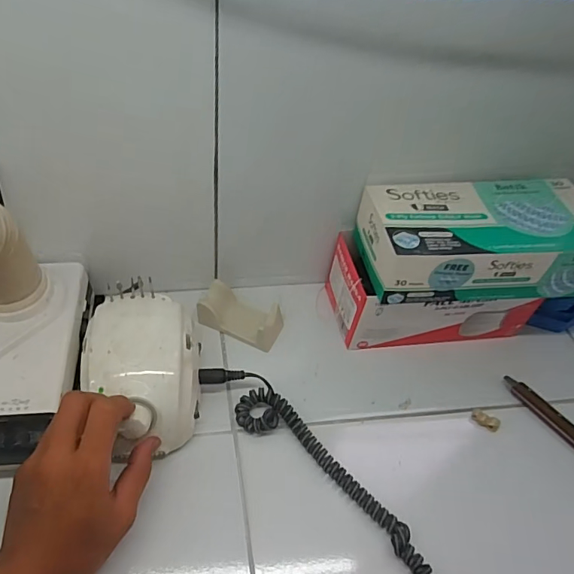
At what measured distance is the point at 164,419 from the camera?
37.8 cm

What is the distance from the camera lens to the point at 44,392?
36.3 centimetres

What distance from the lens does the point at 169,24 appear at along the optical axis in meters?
0.35

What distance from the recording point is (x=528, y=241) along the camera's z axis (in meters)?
0.44

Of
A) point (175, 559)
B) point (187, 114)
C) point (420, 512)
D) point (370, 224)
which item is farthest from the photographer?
point (420, 512)

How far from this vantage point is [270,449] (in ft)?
1.38

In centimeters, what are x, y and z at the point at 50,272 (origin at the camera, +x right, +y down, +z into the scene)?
(-24.0, -1.4, 43.5)

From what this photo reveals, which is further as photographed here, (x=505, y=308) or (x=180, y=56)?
(x=505, y=308)

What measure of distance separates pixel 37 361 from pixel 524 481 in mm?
551

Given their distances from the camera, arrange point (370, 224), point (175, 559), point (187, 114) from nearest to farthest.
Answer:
point (175, 559)
point (187, 114)
point (370, 224)

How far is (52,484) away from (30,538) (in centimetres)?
3.9

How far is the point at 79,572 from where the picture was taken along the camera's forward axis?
0.948 feet

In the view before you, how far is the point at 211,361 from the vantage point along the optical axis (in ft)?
1.57

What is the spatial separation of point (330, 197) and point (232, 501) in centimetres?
32.3

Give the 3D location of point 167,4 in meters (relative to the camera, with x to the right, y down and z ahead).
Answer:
(-0.089, -0.202, 0.339)

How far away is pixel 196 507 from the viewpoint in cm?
37.7

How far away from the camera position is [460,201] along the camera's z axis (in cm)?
48.0

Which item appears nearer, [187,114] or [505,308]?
[187,114]

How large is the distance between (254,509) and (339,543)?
7.5 cm

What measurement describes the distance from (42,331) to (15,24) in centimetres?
24.2

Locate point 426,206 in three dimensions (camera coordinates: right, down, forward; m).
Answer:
(0.130, -0.075, 0.468)

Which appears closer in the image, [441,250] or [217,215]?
[441,250]

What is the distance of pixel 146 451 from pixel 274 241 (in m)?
0.27
